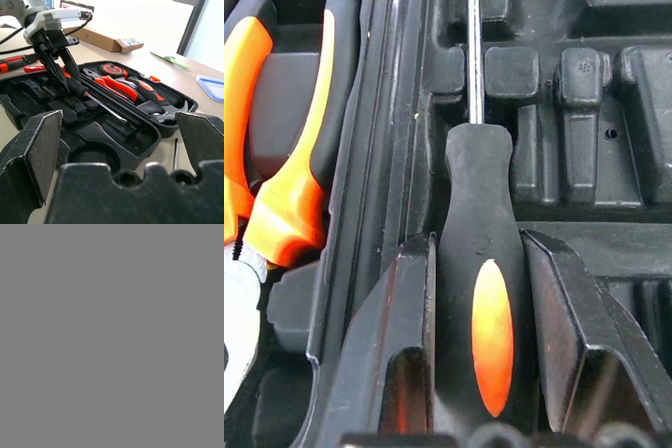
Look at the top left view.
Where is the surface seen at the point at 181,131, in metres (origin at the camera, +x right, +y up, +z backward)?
(0.038, -0.010, -0.099)

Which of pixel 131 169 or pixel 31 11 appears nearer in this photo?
pixel 131 169

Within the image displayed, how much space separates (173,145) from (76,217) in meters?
0.245

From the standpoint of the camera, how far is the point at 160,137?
24.8 cm

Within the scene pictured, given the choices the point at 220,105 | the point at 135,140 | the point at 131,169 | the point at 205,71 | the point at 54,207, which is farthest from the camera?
the point at 205,71

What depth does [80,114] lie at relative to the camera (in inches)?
10.58

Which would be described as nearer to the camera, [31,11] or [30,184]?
[30,184]

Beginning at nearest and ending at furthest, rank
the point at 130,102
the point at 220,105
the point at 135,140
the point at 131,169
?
1. the point at 131,169
2. the point at 135,140
3. the point at 130,102
4. the point at 220,105

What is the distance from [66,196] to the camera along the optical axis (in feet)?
0.150

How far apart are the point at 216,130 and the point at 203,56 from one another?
1.100 metres

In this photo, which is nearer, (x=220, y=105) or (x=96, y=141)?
(x=96, y=141)

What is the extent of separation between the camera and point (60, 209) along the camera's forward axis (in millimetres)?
43

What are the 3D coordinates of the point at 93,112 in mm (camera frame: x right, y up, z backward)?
(-28, 0, -280)

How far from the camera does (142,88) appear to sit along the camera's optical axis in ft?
1.200

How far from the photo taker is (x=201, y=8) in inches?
37.10

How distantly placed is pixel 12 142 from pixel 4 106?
8.38 inches

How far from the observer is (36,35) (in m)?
0.289

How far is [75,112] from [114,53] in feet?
1.439

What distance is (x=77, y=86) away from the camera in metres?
0.306

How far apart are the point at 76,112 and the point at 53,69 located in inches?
3.66

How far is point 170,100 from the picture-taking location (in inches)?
14.16

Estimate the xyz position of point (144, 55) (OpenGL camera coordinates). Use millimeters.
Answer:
(122, 214, -692)
